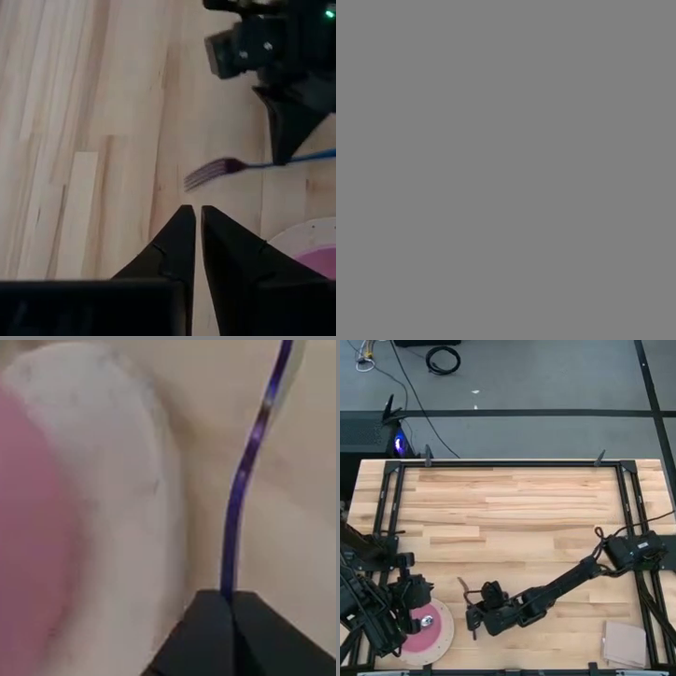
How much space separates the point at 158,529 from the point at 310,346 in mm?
73

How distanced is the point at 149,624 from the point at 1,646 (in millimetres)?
49

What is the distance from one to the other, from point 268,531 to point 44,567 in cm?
8.1

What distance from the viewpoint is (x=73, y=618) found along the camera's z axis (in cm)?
21.5

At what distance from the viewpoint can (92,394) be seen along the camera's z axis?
0.236m

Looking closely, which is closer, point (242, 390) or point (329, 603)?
point (329, 603)

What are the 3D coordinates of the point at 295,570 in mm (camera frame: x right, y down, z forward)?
(34, 17, 162)

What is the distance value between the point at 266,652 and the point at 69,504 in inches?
6.07

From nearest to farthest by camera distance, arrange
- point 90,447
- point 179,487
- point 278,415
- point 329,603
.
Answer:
point 329,603, point 278,415, point 179,487, point 90,447

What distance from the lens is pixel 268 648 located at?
0.082 metres

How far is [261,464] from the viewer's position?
0.587ft

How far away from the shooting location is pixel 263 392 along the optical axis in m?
0.185

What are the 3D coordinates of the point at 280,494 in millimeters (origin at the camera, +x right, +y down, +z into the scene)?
(31, -4, 171)

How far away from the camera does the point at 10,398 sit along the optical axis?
0.224 metres

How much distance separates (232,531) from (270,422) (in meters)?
0.034

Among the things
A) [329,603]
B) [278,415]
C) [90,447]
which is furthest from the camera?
[90,447]

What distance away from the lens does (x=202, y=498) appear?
0.193m

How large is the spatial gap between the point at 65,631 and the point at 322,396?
0.117 m

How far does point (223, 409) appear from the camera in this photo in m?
0.195

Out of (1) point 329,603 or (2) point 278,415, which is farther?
(2) point 278,415

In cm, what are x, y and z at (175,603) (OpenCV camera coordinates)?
(0.2, 2.9, 19.0)

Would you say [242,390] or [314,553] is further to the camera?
[242,390]

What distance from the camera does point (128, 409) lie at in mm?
220
